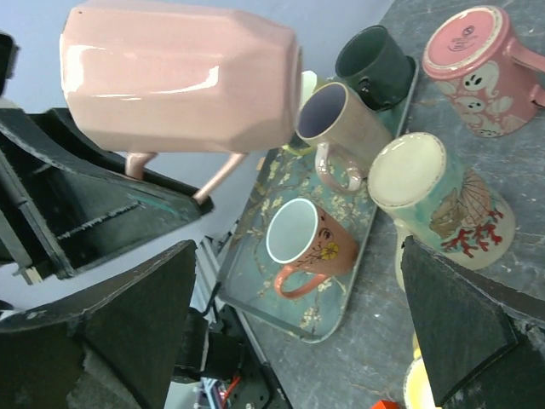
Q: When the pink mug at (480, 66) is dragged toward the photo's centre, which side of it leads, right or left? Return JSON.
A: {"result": "left"}
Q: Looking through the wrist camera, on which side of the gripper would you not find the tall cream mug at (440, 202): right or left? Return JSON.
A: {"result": "left"}
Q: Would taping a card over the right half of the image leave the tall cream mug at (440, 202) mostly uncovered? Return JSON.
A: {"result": "no"}
